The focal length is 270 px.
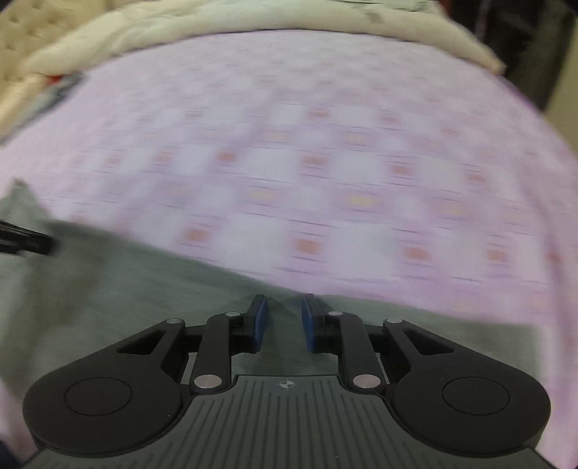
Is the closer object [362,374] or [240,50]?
[362,374]

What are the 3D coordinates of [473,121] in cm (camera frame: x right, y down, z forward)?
(20.6, -13.5, 22.4)

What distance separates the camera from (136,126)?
25.7 centimetres

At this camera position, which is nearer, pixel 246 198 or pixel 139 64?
pixel 246 198

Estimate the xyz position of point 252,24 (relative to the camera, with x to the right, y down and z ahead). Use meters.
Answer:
(-0.088, -0.539, 0.496)

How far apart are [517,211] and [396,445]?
210mm

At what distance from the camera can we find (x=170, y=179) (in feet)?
0.669

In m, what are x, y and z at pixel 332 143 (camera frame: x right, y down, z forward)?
(0.037, -0.083, 0.211)

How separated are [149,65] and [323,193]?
494mm

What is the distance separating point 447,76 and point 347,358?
0.433 m

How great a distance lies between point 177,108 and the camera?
266 millimetres

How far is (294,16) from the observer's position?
470 mm

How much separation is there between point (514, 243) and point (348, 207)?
0.129 metres

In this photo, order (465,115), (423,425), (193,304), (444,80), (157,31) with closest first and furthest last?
(423,425) < (193,304) < (465,115) < (444,80) < (157,31)

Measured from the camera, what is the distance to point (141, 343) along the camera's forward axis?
0.073 metres

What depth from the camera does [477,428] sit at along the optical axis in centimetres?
3.5

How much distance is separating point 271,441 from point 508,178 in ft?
0.851

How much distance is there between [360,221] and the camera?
0.167 metres

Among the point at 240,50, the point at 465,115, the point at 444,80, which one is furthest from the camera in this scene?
the point at 240,50

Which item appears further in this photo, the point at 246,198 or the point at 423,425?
the point at 246,198

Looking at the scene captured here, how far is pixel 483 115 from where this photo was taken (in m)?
0.236

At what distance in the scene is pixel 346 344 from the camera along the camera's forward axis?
7.4 centimetres

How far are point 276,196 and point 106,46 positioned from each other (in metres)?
0.952
